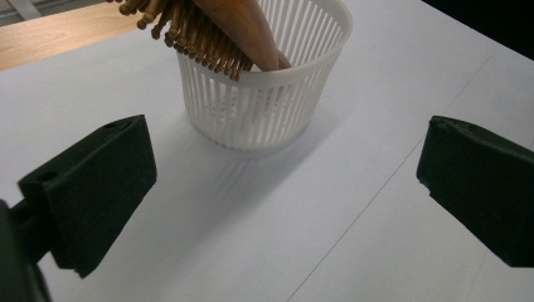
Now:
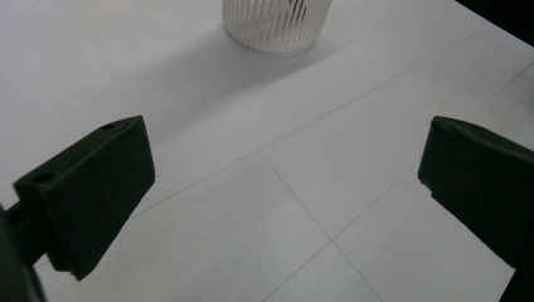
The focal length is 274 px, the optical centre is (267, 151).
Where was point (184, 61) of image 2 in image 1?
hidden
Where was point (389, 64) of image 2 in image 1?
[401, 130]
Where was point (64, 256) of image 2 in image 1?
on the gripper
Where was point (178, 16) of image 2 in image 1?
[127, 111]
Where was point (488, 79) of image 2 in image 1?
[513, 126]
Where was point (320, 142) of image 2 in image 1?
[338, 291]
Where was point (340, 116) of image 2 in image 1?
[357, 234]
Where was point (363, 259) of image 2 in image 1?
out of view
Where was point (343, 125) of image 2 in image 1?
[363, 249]
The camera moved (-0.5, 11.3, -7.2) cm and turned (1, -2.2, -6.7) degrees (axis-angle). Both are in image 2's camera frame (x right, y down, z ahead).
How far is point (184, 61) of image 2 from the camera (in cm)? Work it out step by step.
Same point in image 1: hidden, so can't triangulate
Estimated depth: about 27.9 cm
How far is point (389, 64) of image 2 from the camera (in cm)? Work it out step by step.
Same point in image 1: (401, 130)
Lens distortion: small
With the camera's turn undone = (401, 130) rotated by (-1, 2.2, 6.7) degrees = (415, 151)
Disparity in y = 151 - 64 = 87 px
Pixels from centre = 151 - 151 = 0 px
Depth = (focal length * move down - pixels from centre * move ahead) / disparity = (274 * 11.3 - 0 * (-7.2)) / 87 = (3096.2 - 0) / 87 = 3096.2 / 87 = 35.6 cm
